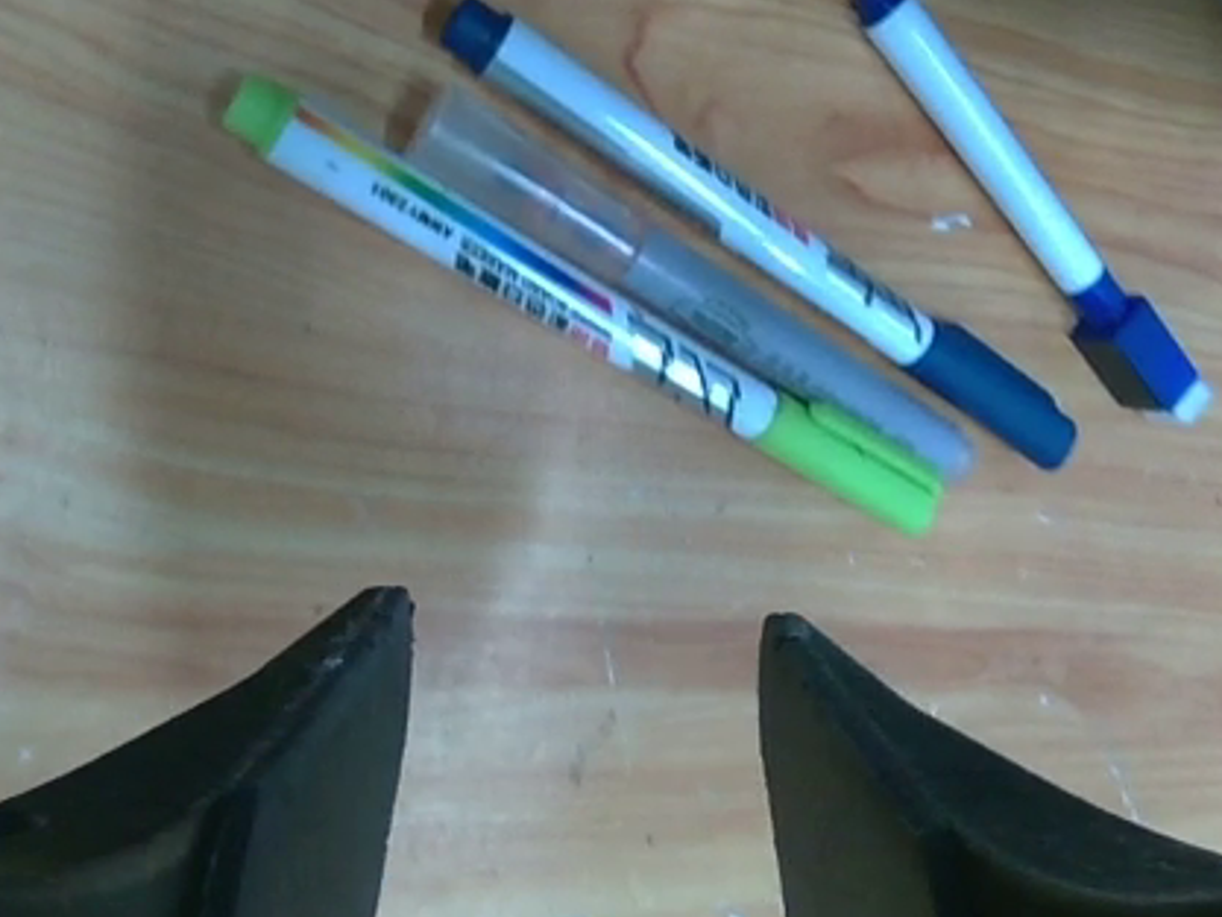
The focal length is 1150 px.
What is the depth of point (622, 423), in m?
0.200
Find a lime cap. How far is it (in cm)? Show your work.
Pixel: (824, 443)
Edge pixels: (835, 495), (873, 431)
Apparent span = √((873 - 835)² + (495 - 431)²) = 74 px
True span ≈ 1.3 cm
Distance = focal length · true span / apparent span = 1150 · 1.3 / 74 = 20.2 cm
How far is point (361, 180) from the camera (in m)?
0.166
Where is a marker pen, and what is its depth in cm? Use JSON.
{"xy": [487, 39], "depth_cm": 17.1}
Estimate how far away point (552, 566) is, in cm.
20.0
